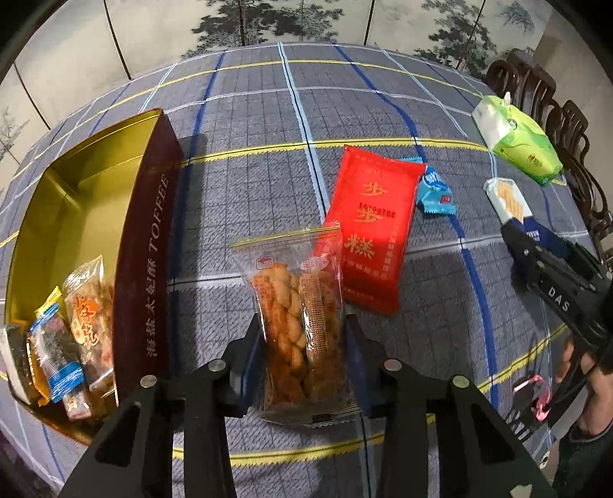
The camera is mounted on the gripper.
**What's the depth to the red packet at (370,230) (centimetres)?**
Somewhere near 13.3 centimetres.

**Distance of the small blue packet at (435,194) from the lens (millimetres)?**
Looks like 144 millimetres.

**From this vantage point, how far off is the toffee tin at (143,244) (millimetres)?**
It's roughly 109 millimetres from the lens.

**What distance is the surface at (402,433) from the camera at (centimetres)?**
Maybe 4.6 centimetres.

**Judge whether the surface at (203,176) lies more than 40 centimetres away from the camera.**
no

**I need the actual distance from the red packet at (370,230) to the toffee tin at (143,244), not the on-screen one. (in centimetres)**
Approximately 13.0 centimetres.

